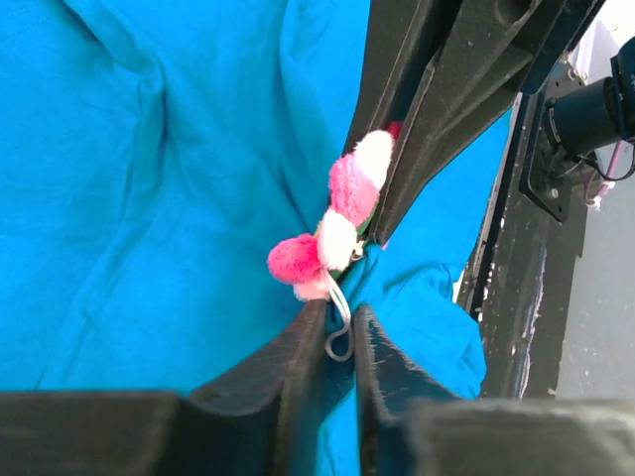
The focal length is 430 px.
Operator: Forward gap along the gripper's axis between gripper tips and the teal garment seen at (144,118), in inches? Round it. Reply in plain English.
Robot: The teal garment seen at (144,118) lies ahead of the gripper tips, along the gripper axis, by 4 in.
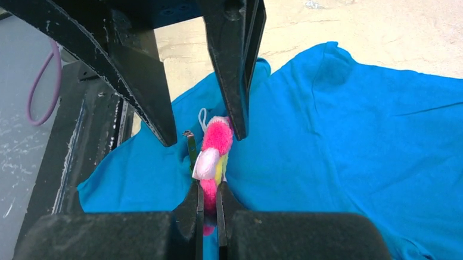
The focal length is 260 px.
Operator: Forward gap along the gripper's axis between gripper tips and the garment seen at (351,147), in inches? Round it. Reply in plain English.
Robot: The garment seen at (351,147) lies ahead of the gripper tips, along the gripper axis, by 3 in.
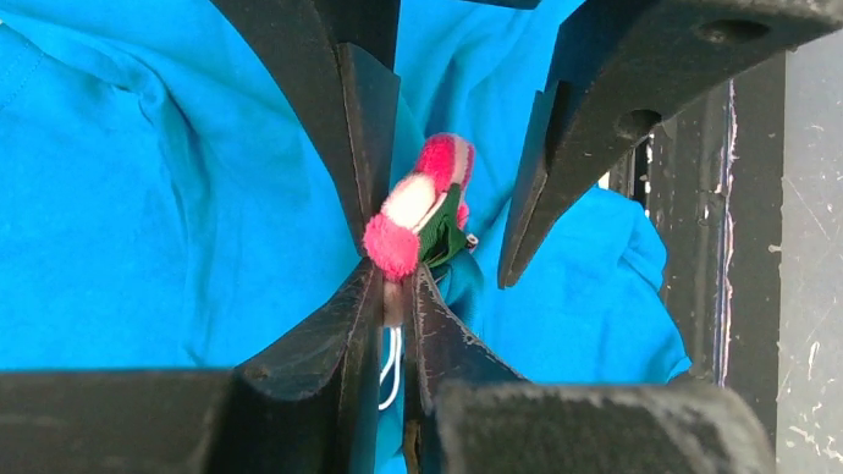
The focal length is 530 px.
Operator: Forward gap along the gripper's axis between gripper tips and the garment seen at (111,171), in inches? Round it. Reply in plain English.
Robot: The garment seen at (111,171) lies ahead of the gripper tips, along the gripper axis, by 3 in.
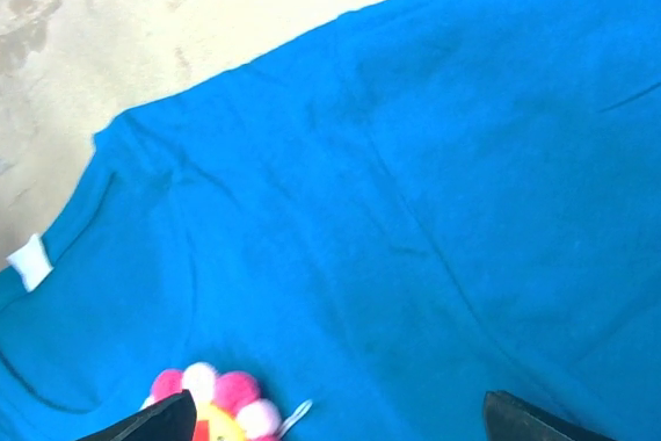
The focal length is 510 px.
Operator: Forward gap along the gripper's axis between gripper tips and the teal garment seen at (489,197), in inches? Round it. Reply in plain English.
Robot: The teal garment seen at (489,197) lies ahead of the gripper tips, along the gripper axis, by 2 in.
